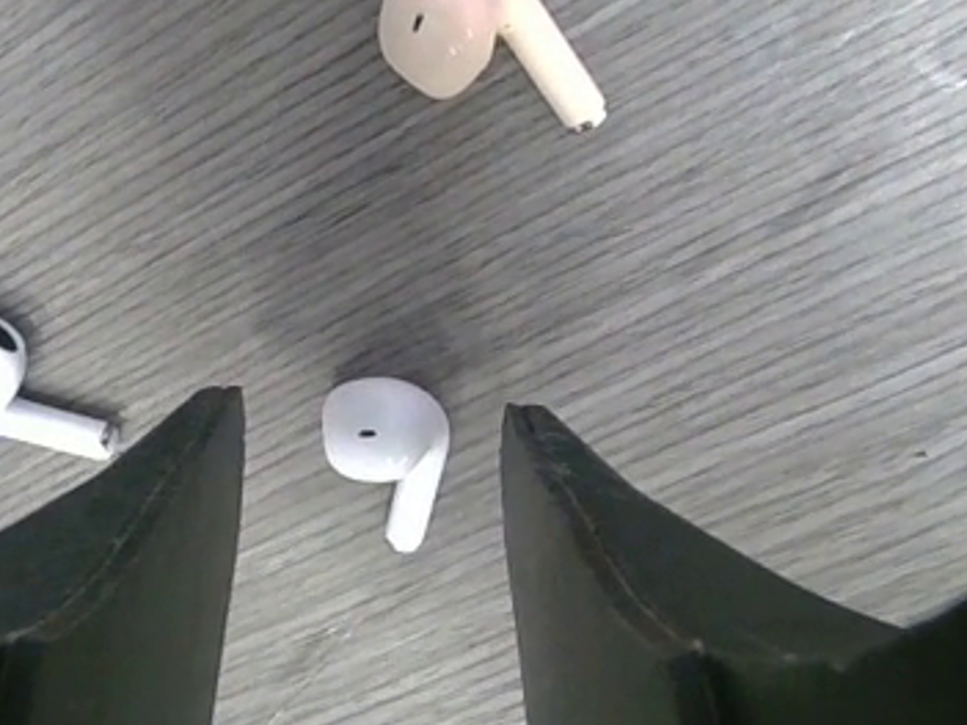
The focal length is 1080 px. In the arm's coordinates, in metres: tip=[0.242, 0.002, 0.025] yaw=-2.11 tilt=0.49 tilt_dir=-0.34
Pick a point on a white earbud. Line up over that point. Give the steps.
White earbud: pixel (387, 428)
Where the gripper would land: (371, 413)
Gap right in the image ≈ 0.002 m
Gap up in the image ≈ -0.002 m
Image right, in the arm's axes = (cos(yaw), sin(yaw)) = (cos(-2.11), sin(-2.11)) = (-0.513, -0.858)
Image up, in the arm's axes = (-sin(yaw), cos(yaw)) = (0.858, -0.513)
Move = gap right × image right + gap up × image up = 0.002 × (-0.513, -0.858) + (-0.002) × (0.858, -0.513) = (-0.003, -0.001) m
New position = tip + move = (0.242, 0.002) + (-0.003, -0.001) = (0.239, 0.001) m
Length of the move = √((-0.003)² + (-0.001)²) = 0.003 m
Lined up to begin with (within 0.02 m)? 0.003 < 0.02, so yes
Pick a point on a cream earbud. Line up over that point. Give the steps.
Cream earbud: pixel (453, 1)
Where the gripper would land: (371, 413)
Gap right in the image ≈ 0.010 m
Gap up in the image ≈ 0.058 m
Image right, in the arm's axes = (cos(yaw), sin(yaw)) = (cos(-2.11), sin(-2.11)) = (-0.513, -0.858)
Image up, in the arm's axes = (-sin(yaw), cos(yaw)) = (0.858, -0.513)
Move = gap right × image right + gap up × image up = 0.010 × (-0.513, -0.858) + 0.058 × (0.858, -0.513) = (0.045, -0.038) m
New position = tip + move = (0.242, 0.002) + (0.045, -0.038) = (0.287, -0.036) m
Length of the move = √(0.045² + (-0.038)²) = 0.059 m
Lined up to begin with (within 0.02 m)? 0.059 ≥ 0.02, so no
